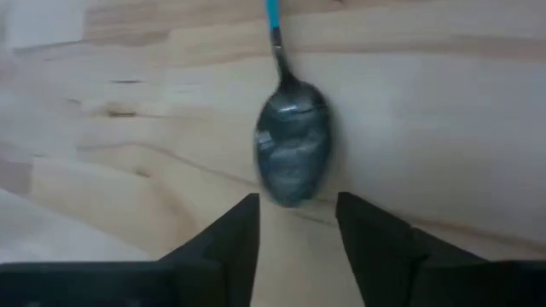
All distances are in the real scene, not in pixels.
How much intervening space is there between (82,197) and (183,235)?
0.100 metres

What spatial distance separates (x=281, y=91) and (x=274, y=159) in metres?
0.029

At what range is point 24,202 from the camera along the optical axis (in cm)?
23.7

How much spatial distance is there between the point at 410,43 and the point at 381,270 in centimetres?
7.9

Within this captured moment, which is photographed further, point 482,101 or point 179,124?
point 179,124

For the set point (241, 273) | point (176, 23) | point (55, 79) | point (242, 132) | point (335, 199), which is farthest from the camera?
point (55, 79)

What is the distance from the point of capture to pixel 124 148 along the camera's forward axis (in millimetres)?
175

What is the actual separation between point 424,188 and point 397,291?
0.146 feet

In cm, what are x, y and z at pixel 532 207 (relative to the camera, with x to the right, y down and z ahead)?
(7.9, 1.6, 8.4)

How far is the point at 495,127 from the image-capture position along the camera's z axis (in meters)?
0.088

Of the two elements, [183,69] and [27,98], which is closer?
[183,69]

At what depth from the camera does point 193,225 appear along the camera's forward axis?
0.147 m

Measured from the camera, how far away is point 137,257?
0.167m

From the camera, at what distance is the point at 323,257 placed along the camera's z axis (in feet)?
0.372

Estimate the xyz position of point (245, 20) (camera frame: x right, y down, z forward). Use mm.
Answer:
(-14, -66, 135)

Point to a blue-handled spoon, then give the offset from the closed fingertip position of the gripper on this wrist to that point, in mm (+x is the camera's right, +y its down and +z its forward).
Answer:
(291,153), offset (-4, -19, -2)

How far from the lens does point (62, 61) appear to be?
0.700 feet

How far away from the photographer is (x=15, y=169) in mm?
246
